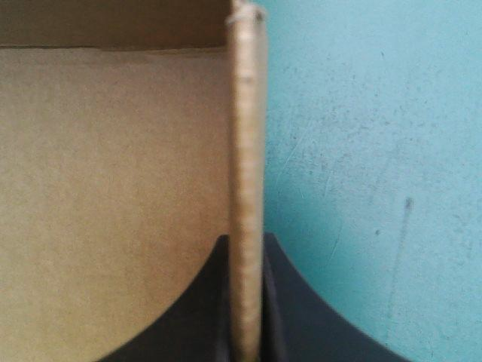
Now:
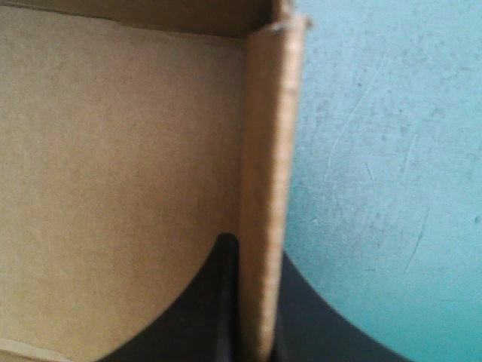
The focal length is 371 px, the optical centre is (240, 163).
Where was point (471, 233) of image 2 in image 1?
[373, 240]
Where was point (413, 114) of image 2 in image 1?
[330, 156]
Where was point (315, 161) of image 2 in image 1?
[265, 186]
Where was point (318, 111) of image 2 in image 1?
[268, 154]
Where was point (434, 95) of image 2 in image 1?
[344, 144]
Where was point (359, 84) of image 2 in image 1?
[294, 137]
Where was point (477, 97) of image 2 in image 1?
[374, 146]
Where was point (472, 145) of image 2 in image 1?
[371, 178]
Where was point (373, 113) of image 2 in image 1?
[303, 156]
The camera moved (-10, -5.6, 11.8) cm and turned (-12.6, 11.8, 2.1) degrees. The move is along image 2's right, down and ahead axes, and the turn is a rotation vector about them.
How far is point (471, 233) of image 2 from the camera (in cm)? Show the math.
In image 1: (373, 240)
Lens distortion: small
Without the rotation = (373, 240) rotated by (12.6, -11.8, -2.1) degrees = (291, 152)
Disparity in x = 291 - 471 = -180 px
Pixels from centre = 291 - 240 = 51 px
Depth = (focal length · move right - pixels from centre · move ahead) / disparity = (371 · (-10) - 51 · 11.8) / (-180) = (-3710 - 601.8) / (-180) = -4311.8 / (-180) = 24.0 cm
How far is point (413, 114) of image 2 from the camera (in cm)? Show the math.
In image 1: (330, 156)
Lens distortion: small
Without the rotation = (330, 156) rotated by (12.6, -11.8, -2.1) degrees = (251, 72)
Disparity in x = 251 - 413 = -162 px
Pixels from centre = 251 - 240 = 11 px
Depth = (focal length · move right - pixels from centre · move ahead) / disparity = (371 · (-10) - 11 · 11.8) / (-162) = (-3710 - 129.8) / (-162) = -3839.8 / (-162) = 23.7 cm
